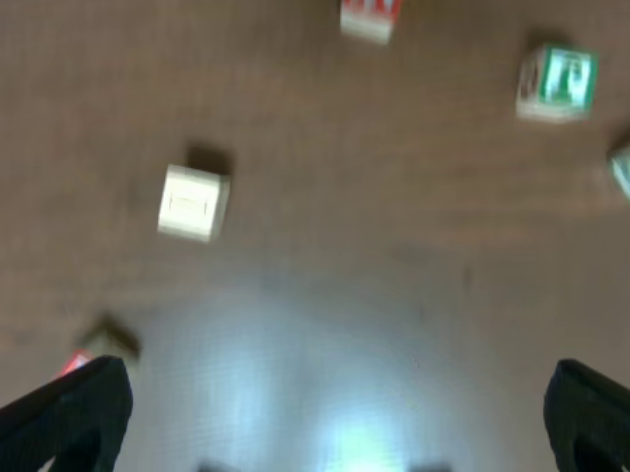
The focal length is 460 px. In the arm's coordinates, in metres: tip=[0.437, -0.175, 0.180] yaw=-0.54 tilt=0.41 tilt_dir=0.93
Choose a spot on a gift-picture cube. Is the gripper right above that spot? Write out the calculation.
Gift-picture cube: at (559, 72)
Spot straight below the gripper: (320, 260)
Error right in the image ~ 0.129 m
Error up in the image ~ 0.108 m
Image right, in the arm's axes = (cos(yaw), sin(yaw)) = (cos(-0.54), sin(-0.54)) = (0.858, -0.514)
Image up, in the arm's axes = (-sin(yaw), cos(yaw)) = (0.514, 0.858)
Move = error right * image right + error up * image up = 0.129 * (0.858, -0.514) + 0.108 * (0.514, 0.858) = (0.166, 0.026) m
New position = tip + move = (0.437, -0.175) + (0.166, 0.026) = (0.603, -0.149) m
Length of the move = sqrt(0.166**2 + 0.026**2) = 0.168 m
Lined up (within 0.02 m)? 0.168 >= 0.02, so no
